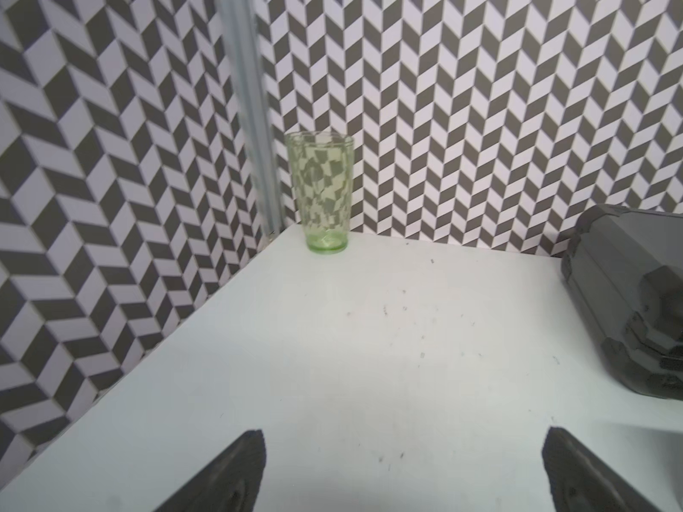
- I'd like the distance from the camera to the point at 325,454. Roughly is fine. Write numbers in words.
- Two hundred four millimetres.
- Distance from camera: which is greater, the point at 557,146 or the point at 220,332?
- The point at 557,146.
- Give me the depth of the point at 587,191. Roughly is fine. Write numbers in words.
- Three hundred ninety-nine millimetres.
- Calculate the distance from the point at 634,177 to the point at 587,191. Roughly is fine. Write numbers in words.
- Sixty-two millimetres.
- Could you estimate how far the point at 577,122 is from the camera? Roughly is fine. Write numbers in words.
- Three hundred sixty-six millimetres.
- How far would I have to move to get from the point at 557,146 to the point at 442,189 in a straight line? Roughly is fine. Write numbers in words.
- One hundred seventy millimetres.
